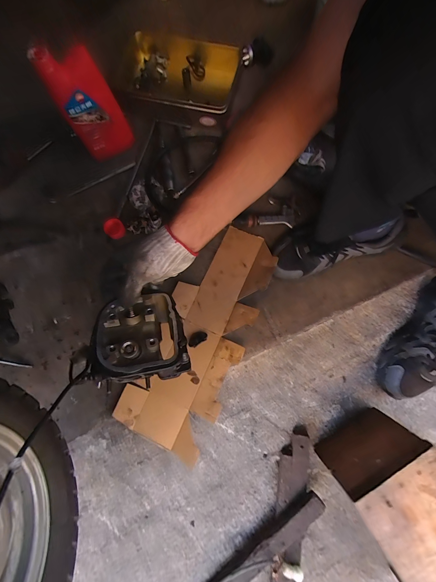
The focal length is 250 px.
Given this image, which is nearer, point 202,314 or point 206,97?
point 202,314

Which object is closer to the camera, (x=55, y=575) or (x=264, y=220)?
(x=55, y=575)

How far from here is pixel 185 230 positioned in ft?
1.02

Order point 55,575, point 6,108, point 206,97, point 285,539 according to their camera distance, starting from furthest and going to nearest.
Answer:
point 206,97
point 6,108
point 285,539
point 55,575

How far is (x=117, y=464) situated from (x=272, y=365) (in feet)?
1.27

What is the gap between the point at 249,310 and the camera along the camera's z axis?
21.18 inches

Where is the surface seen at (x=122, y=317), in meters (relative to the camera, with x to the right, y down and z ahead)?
(-0.134, 0.037, 0.347)

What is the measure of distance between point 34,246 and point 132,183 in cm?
28.5

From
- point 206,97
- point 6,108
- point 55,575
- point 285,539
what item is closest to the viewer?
point 55,575

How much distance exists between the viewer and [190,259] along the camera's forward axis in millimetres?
346

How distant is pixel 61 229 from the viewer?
0.58m

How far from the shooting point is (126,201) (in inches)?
25.05

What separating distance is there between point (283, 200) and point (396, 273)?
1.015 ft

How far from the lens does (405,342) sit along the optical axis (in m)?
0.52

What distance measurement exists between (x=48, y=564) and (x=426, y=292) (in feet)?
2.64

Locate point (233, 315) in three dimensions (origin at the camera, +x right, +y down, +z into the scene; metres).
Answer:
(0.036, 0.055, 0.551)

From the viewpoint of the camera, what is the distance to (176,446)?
0.49m

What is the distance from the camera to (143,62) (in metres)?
0.76

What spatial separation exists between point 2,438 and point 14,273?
0.39 m

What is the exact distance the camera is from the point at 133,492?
51.4 cm

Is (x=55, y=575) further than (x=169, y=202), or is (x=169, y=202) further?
(x=169, y=202)

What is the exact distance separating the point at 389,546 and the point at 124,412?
0.49 meters

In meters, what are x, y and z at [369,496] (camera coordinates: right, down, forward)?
(0.231, 0.313, 0.376)
